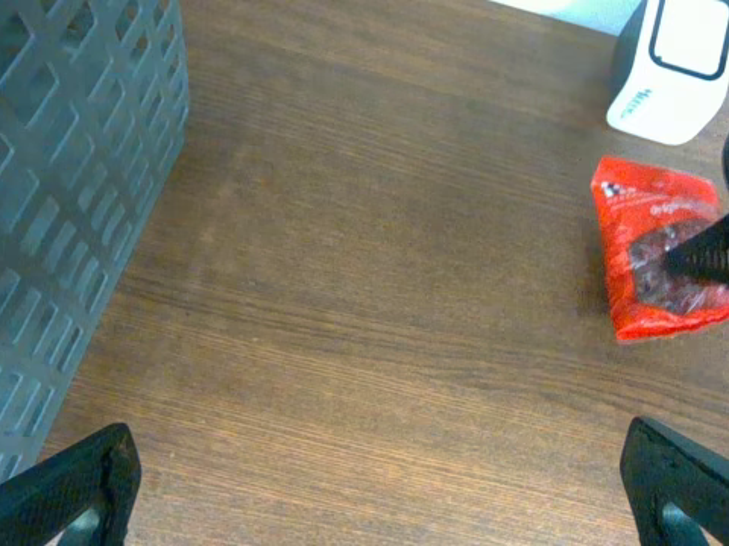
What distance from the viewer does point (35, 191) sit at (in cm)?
21.8

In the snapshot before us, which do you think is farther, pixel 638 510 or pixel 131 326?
pixel 131 326

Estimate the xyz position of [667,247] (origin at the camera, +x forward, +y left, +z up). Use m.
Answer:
(0.380, -0.241, 0.020)

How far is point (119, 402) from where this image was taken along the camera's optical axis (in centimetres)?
33.8

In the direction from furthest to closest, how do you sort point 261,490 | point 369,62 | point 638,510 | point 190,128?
point 369,62
point 190,128
point 261,490
point 638,510

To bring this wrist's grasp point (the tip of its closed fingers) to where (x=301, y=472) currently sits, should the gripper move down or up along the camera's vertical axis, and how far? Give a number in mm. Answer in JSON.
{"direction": "down", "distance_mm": 100}

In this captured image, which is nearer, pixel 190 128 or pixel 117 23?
pixel 117 23

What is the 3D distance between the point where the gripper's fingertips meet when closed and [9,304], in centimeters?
20.7

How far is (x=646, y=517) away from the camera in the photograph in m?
0.09

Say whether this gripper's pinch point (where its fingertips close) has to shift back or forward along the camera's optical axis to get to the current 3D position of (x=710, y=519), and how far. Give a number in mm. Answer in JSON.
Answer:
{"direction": "back", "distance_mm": 26}

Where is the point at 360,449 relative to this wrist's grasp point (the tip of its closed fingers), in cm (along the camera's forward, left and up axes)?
(24.7, 0.5, -8.9)

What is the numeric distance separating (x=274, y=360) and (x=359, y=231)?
4.90 inches

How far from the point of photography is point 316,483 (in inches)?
13.02

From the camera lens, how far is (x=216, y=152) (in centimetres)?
42.3

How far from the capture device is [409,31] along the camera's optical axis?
504mm

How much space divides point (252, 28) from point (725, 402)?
536 mm

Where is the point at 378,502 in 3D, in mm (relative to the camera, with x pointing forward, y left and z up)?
(329, -10, -155)

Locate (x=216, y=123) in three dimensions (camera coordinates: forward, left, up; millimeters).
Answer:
(434, 129, 130)

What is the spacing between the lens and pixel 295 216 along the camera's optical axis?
0.41 metres

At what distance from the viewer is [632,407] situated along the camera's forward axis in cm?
37.3

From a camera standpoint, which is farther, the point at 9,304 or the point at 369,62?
the point at 369,62

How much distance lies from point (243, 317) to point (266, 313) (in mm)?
17

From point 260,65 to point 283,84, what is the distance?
30 mm

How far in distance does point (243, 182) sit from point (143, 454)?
0.22m

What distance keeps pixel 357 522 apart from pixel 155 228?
0.862ft

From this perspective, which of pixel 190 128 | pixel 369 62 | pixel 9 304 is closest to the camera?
pixel 9 304

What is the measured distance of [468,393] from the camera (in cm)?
36.4
